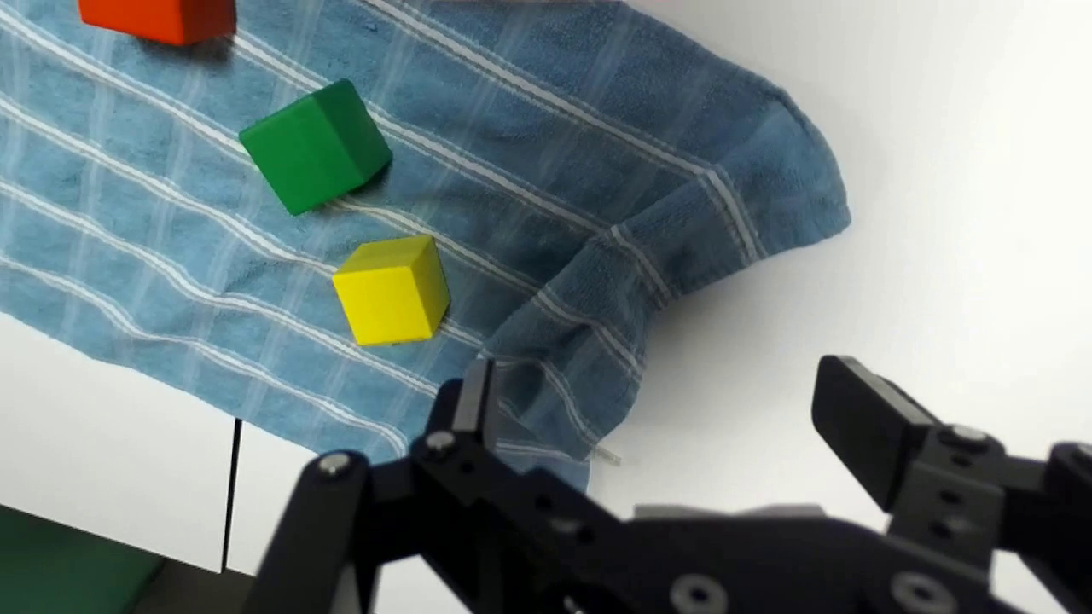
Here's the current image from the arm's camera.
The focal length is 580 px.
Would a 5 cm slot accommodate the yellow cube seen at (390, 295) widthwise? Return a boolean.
False
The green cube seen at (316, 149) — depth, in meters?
0.30 m.
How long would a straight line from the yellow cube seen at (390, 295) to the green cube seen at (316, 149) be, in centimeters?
9 cm.
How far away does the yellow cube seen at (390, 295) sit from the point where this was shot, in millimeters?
342 mm.
